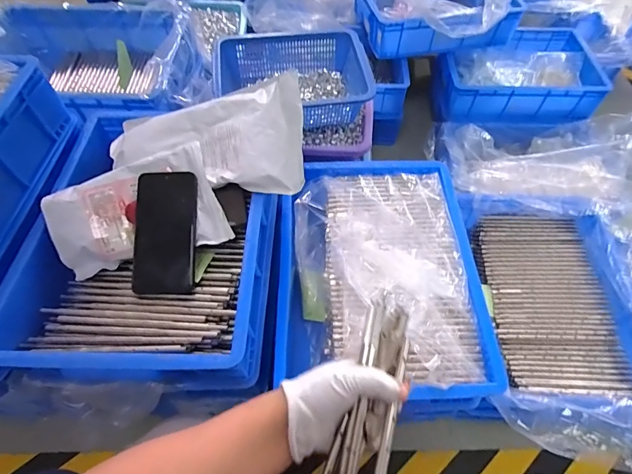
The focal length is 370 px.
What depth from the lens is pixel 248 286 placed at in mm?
443

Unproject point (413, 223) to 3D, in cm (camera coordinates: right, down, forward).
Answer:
(16.6, -2.3, 63.1)

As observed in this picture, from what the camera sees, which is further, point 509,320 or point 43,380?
point 509,320

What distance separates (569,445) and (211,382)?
1.552 ft

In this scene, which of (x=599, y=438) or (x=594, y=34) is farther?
(x=594, y=34)

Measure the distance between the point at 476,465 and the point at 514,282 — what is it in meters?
0.351

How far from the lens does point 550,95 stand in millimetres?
975

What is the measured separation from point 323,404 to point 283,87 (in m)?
0.438

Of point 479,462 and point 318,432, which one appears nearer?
point 318,432

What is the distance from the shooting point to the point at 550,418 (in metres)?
0.509

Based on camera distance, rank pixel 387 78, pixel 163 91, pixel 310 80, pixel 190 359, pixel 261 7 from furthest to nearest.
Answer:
pixel 387 78, pixel 261 7, pixel 310 80, pixel 163 91, pixel 190 359

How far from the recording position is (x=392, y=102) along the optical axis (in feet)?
3.356

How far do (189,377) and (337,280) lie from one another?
0.811ft

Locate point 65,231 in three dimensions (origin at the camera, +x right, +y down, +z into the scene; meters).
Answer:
(-0.313, -0.007, 0.469)

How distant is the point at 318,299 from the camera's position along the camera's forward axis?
629 mm

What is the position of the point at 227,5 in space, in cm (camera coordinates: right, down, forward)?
(-25.7, -67.2, 106.7)

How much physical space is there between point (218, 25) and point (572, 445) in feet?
3.885

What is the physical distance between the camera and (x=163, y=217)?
49.5 cm

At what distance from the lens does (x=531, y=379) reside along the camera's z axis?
0.629 metres

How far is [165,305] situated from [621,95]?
1.617 meters

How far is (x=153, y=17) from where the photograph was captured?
0.785 meters

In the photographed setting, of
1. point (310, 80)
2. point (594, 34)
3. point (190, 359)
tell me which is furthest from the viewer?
point (594, 34)

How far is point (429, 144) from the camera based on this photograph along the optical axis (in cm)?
103.2
